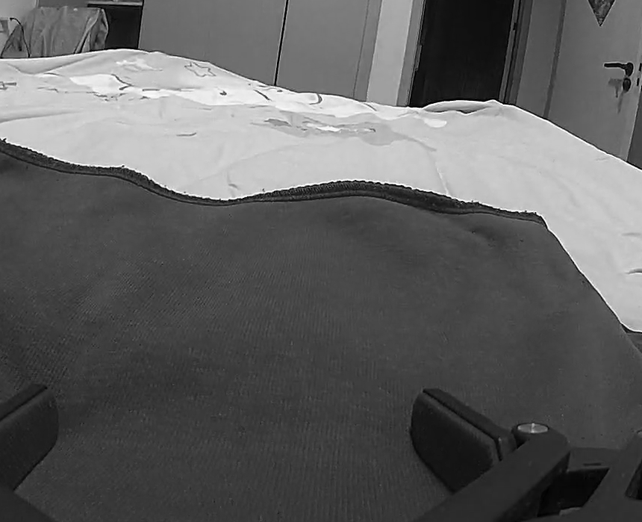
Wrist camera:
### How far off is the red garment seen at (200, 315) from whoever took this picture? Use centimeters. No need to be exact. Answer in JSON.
{"result_cm": 19}

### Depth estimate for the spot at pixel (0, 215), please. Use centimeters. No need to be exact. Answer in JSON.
{"result_cm": 24}

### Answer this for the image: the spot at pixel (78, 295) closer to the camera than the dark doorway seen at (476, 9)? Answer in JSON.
{"result": true}

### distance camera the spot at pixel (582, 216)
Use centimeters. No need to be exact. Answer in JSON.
{"result_cm": 53}

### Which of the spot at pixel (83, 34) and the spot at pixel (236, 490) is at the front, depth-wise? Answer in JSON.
{"result": "spot at pixel (236, 490)"}

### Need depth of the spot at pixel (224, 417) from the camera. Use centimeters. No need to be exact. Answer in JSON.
{"result_cm": 14}

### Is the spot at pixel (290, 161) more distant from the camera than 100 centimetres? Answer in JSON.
{"result": false}

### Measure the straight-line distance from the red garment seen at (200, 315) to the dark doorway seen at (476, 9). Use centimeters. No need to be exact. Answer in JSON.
{"result_cm": 446}

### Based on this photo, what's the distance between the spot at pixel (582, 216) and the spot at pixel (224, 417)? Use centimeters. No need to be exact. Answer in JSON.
{"result_cm": 50}

